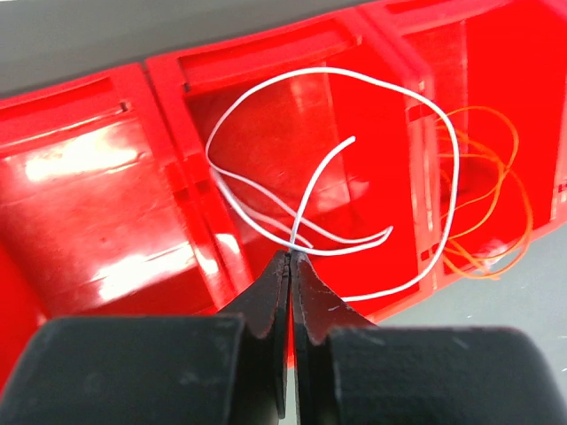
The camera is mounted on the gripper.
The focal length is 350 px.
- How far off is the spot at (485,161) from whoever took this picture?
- 28.3 cm
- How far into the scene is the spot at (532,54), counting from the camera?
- 22.3 cm
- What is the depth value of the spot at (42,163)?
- 18.8 cm
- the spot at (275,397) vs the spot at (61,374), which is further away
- the spot at (275,397)
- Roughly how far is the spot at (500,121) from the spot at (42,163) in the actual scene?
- 30.9 cm
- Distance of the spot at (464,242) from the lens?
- 24.7 cm
